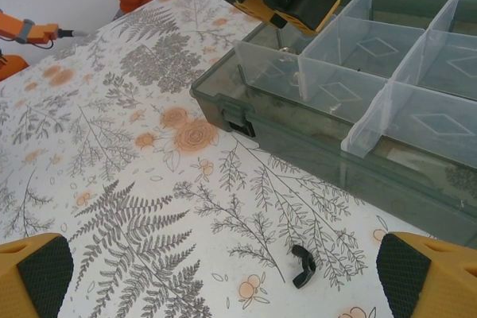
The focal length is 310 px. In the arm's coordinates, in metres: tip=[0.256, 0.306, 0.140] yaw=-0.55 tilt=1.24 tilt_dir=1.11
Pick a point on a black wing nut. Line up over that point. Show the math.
Black wing nut: at (306, 265)
Spot straight below the gripper: below the image
Offset right in the image ≈ 0.021 m
Offset up in the image ≈ 0.038 m
Image right, in the arm's axes = (cos(yaw), sin(yaw)) = (cos(-0.55), sin(-0.55)) = (0.853, -0.523)
Image up, in the arm's axes = (-sin(yaw), cos(yaw)) = (0.523, 0.853)
Move = offset right × image right + offset up × image up = 0.021 × (0.853, -0.523) + 0.038 × (0.523, 0.853) = (0.038, 0.021) m
Target = tip + move = (0.256, 0.306) + (0.038, 0.021) = (0.294, 0.327) m
Distance to move = √(0.038² + 0.021²) = 0.043 m
Already lined up (within 0.02 m)? 0.043 ≥ 0.02, so no
